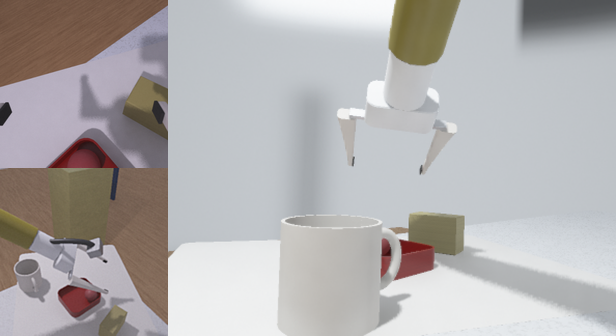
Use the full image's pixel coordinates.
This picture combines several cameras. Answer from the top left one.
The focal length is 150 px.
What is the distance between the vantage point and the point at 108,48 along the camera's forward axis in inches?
11.99

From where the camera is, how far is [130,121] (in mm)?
233

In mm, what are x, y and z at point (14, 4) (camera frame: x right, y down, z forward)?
(-854, -978, 1922)

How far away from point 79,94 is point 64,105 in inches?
1.28

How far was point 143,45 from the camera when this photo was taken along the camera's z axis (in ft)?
0.967

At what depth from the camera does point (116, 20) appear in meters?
1.554

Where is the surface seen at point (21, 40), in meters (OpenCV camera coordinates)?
(-0.653, -0.458, 1.620)

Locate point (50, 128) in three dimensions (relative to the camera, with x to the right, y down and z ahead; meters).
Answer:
(-0.054, 0.072, 0.248)

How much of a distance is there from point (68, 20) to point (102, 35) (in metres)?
0.453

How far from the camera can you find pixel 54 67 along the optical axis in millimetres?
1398

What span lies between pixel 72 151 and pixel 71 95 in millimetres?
92

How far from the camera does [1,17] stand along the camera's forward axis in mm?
1839

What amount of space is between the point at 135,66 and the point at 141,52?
0.035m

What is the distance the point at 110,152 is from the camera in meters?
0.217

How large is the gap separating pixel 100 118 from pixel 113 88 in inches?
2.30

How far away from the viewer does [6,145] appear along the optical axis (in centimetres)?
24.7

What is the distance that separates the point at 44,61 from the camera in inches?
56.96
